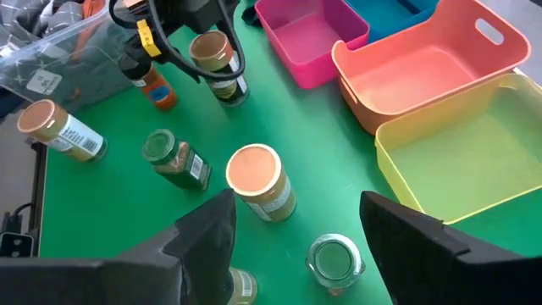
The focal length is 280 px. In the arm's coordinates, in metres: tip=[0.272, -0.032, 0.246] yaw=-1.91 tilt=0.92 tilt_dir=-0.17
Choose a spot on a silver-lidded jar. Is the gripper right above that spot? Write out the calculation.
Silver-lidded jar: at (334, 262)
Going straight down, the gripper lands at: (324, 264)
Offset right in the picture ≈ 0.008 m
Offset up in the picture ≈ 0.002 m
Picture right, in the arm's axes = (cos(yaw), sin(yaw)) = (cos(-1.91), sin(-1.91)) = (-0.333, -0.943)
Picture up, in the arm's axes = (-sin(yaw), cos(yaw)) = (0.943, -0.333)
Move = offset right · picture right + offset up · picture up = 0.008 · (-0.333, -0.943) + 0.002 · (0.943, -0.333) = (-0.001, -0.008) m
Goal = tip + move = (0.272, -0.032) + (-0.001, -0.008) = (0.271, -0.040) m
Distance to move = √((-0.001)² + (-0.008)²) = 0.008 m
Lined up (within 0.02 m)? 0.008 < 0.02, so yes
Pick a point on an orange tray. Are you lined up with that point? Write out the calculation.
Orange tray: at (439, 58)
Going straight down, the gripper lands at: (324, 264)
Offset right in the picture ≈ 0.196 m
Offset up in the picture ≈ 0.306 m
Picture right, in the arm's axes = (cos(yaw), sin(yaw)) = (cos(-1.91), sin(-1.91)) = (-0.333, -0.943)
Picture up, in the arm's axes = (-sin(yaw), cos(yaw)) = (0.943, -0.333)
Move = offset right · picture right + offset up · picture up = 0.196 · (-0.333, -0.943) + 0.306 · (0.943, -0.333) = (0.223, -0.287) m
Goal = tip + move = (0.272, -0.032) + (0.223, -0.287) = (0.495, -0.319) m
Distance to move = √(0.223² + (-0.287)²) = 0.363 m
Lined up (within 0.02 m)? 0.363 ≥ 0.02, so no
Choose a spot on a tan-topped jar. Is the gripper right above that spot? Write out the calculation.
Tan-topped jar: at (46, 122)
Going straight down, the gripper lands at: (324, 264)
Offset right in the picture ≈ -0.371 m
Offset up in the picture ≈ 0.197 m
Picture right, in the arm's axes = (cos(yaw), sin(yaw)) = (cos(-1.91), sin(-1.91)) = (-0.333, -0.943)
Picture up, in the arm's axes = (-sin(yaw), cos(yaw)) = (0.943, -0.333)
Move = offset right · picture right + offset up · picture up = -0.371 · (-0.333, -0.943) + 0.197 · (0.943, -0.333) = (0.309, 0.284) m
Goal = tip + move = (0.272, -0.032) + (0.309, 0.284) = (0.581, 0.252) m
Distance to move = √(0.309² + 0.284²) = 0.420 m
Lined up (within 0.02 m)? 0.420 ≥ 0.02, so no
